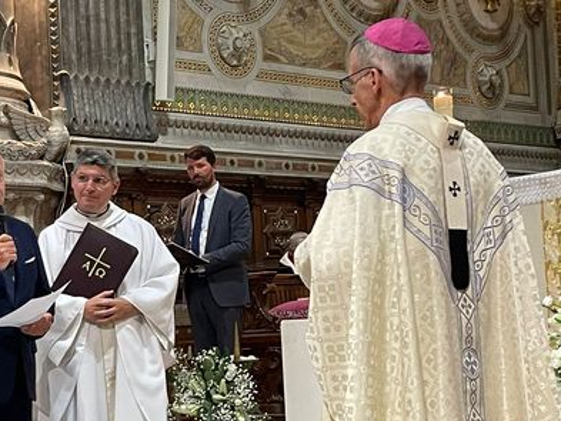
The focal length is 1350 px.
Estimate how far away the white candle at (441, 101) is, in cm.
450.8
